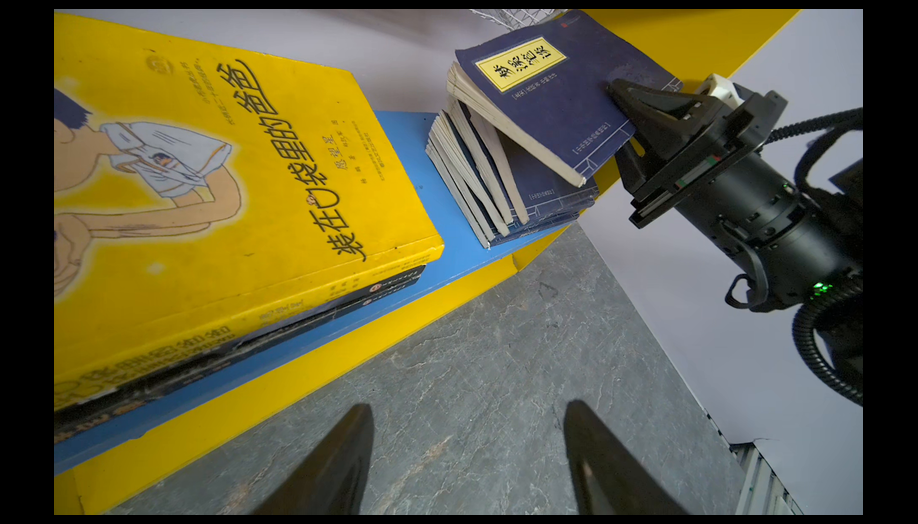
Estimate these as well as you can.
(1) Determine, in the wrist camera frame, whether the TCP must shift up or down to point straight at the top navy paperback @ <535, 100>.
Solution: Up.
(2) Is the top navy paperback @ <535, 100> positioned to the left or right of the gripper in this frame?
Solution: Right.
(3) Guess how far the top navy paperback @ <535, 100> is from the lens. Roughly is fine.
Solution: 21 centimetres.
